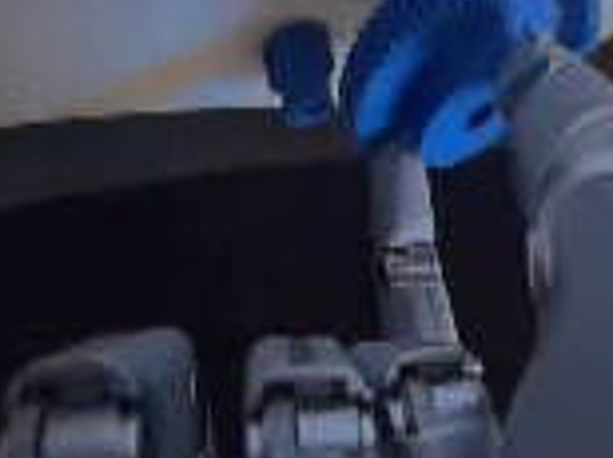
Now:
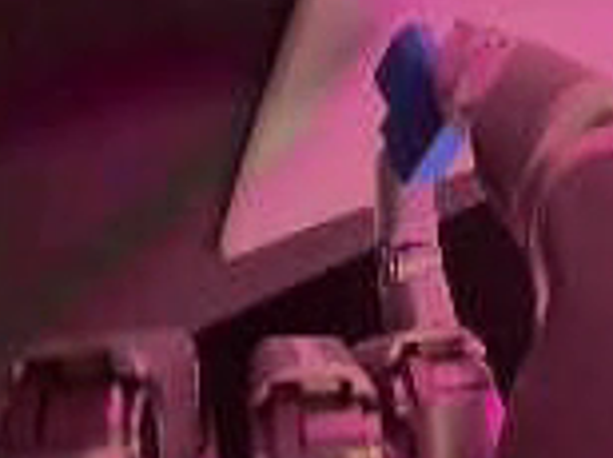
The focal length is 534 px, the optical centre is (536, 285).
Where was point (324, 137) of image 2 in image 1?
out of view
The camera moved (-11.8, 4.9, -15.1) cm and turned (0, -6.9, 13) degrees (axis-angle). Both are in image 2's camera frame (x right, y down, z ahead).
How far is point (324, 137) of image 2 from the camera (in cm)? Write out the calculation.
In image 1: out of view, so can't triangulate
Estimated depth ≈ 14.7 cm
